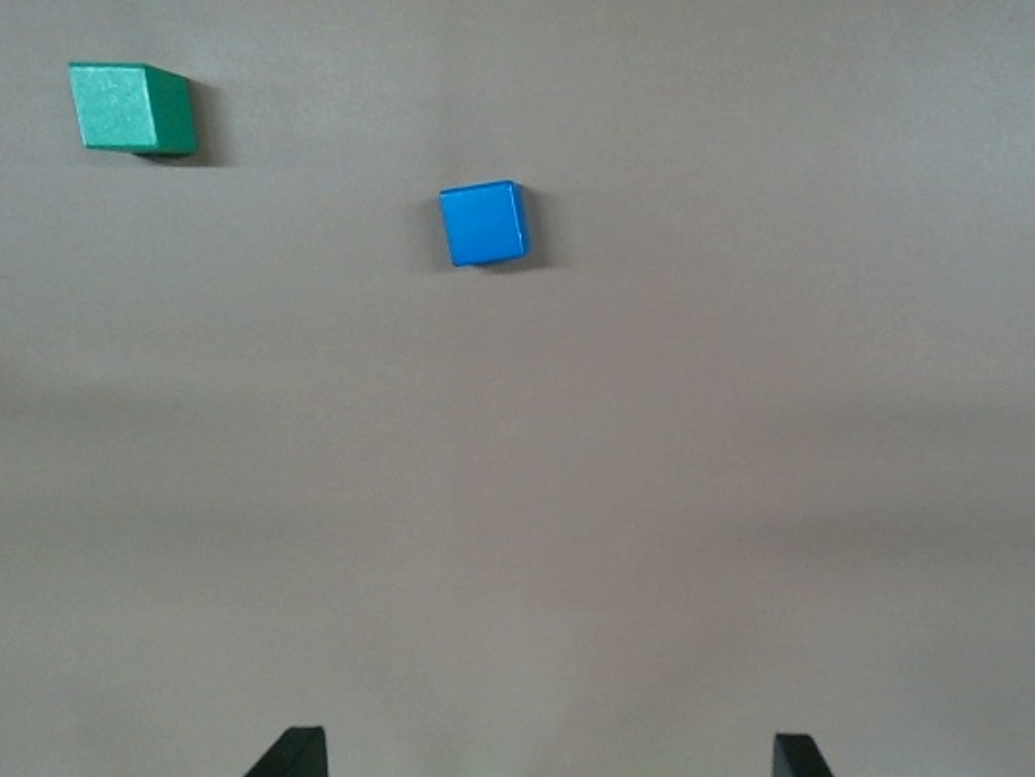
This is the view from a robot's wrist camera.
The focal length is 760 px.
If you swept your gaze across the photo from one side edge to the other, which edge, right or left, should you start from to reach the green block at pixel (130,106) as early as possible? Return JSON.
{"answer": "left"}
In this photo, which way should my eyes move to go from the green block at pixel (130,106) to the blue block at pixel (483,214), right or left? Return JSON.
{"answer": "right"}
